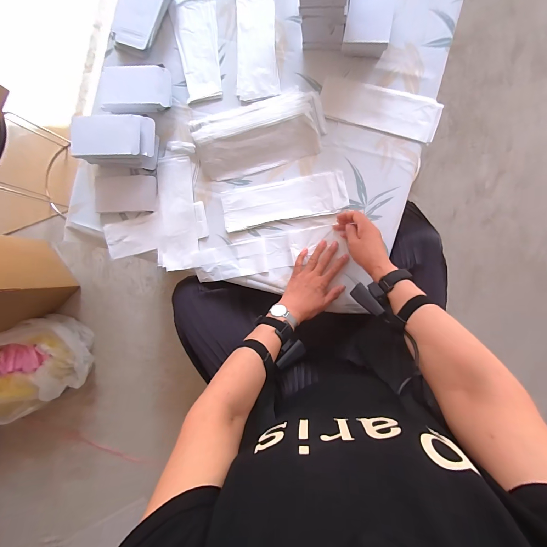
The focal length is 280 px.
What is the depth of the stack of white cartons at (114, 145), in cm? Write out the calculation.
Endpoints: (70, 135), (157, 144)
Real span ≈ 19.7 cm
Apparent span = √((157 − 70)² + (144 − 135)²) = 87 px
Distance from the camera = focal length × real span / apparent span = 280 × 19.7 / 87 = 63.4 cm
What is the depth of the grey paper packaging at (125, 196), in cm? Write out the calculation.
Endpoints: (95, 195), (157, 192)
Real span ≈ 14.9 cm
Apparent span = √((157 − 95)² + (195 − 192)²) = 62 px
Distance from the camera = focal length × real span / apparent span = 280 × 14.9 / 62 = 67.3 cm
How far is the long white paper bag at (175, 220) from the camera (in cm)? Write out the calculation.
Endpoints: (177, 157), (178, 270)
Real span ≈ 27.1 cm
Apparent span = √((178 − 177)² + (270 − 157)²) = 113 px
Distance from the camera = focal length × real span / apparent span = 280 × 27.1 / 113 = 67.2 cm
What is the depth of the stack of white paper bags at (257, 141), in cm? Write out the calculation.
Endpoints: (197, 155), (324, 116)
Real span ≈ 29.6 cm
Apparent span = √((324 − 197)² + (155 − 116)²) = 133 px
Distance from the camera = focal length × real span / apparent span = 280 × 29.6 / 133 = 62.3 cm
